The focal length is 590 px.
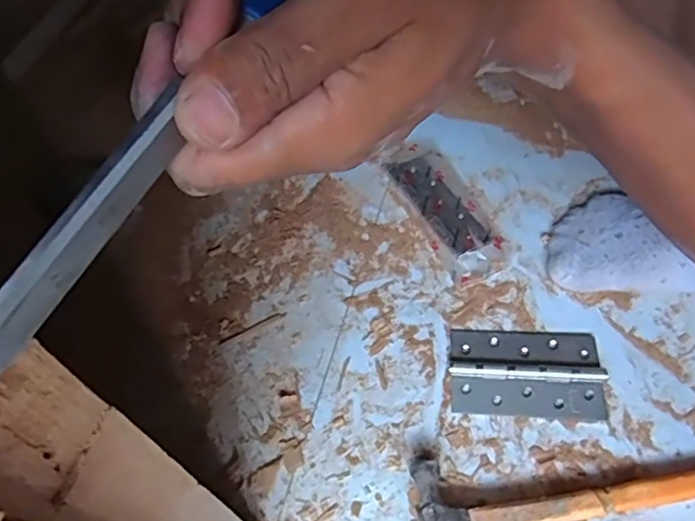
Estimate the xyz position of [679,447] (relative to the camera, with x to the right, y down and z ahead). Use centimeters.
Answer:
(26.4, 14.9, 47.2)

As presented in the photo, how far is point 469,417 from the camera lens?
0.492m

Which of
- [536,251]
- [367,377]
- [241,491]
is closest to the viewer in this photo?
[241,491]

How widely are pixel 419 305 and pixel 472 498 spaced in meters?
0.172

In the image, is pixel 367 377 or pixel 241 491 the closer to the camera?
pixel 241 491

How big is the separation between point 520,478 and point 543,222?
0.251 metres

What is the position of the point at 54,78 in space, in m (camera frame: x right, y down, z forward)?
(-0.365, -0.227, 0.741)

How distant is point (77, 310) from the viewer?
55.5 centimetres

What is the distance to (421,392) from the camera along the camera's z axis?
504mm

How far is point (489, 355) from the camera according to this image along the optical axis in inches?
20.24

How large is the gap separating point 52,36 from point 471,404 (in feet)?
2.259

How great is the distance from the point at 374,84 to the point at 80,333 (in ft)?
1.532

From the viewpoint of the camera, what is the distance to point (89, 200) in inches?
5.79

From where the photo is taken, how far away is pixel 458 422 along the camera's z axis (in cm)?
49.0

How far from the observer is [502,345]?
1.707 ft

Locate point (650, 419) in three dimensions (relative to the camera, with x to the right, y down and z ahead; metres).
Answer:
(0.248, 0.130, 0.486)

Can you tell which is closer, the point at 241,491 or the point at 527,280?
the point at 241,491

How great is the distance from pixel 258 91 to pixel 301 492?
37.8 centimetres

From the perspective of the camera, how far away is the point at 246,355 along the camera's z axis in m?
0.528

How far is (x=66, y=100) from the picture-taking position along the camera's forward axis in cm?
72.3

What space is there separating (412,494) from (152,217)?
1.244ft

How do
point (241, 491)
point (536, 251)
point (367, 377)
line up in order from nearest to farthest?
point (241, 491), point (367, 377), point (536, 251)

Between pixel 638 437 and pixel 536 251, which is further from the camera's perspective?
pixel 536 251
